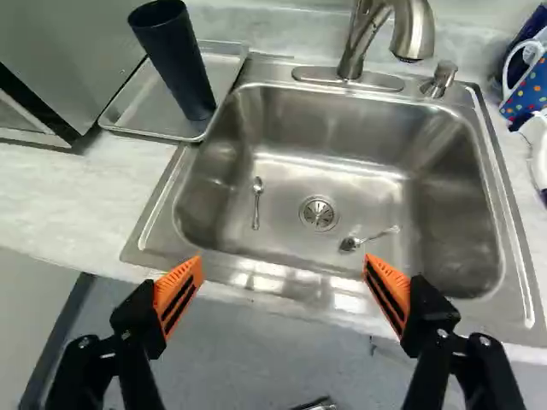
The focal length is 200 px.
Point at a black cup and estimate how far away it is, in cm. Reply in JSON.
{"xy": [175, 64], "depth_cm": 32.8}
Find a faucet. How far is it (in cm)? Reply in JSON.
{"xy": [363, 38], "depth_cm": 36.6}
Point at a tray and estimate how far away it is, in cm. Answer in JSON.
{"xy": [158, 97], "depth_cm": 47.1}
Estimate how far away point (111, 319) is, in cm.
10.2
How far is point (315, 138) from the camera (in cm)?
54.2
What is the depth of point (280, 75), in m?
0.492
